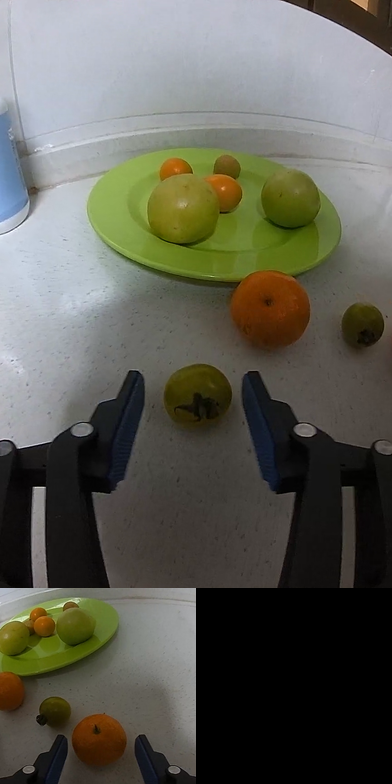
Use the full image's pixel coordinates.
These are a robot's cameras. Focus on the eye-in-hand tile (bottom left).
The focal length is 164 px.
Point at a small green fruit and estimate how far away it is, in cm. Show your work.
Location: (55, 711)
Edges: (46, 698), (65, 722)
Apparent size = √((65 − 46)² + (722 − 698)²) = 31 px
Real size ≈ 2.7 cm
Distance = focal length × real size ÷ apparent size = 164 × 2.7 ÷ 31 = 14.3 cm
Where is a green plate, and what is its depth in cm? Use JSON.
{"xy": [99, 637], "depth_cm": 19.9}
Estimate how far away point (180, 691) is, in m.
0.16
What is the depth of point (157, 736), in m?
0.14
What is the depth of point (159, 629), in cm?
23.6
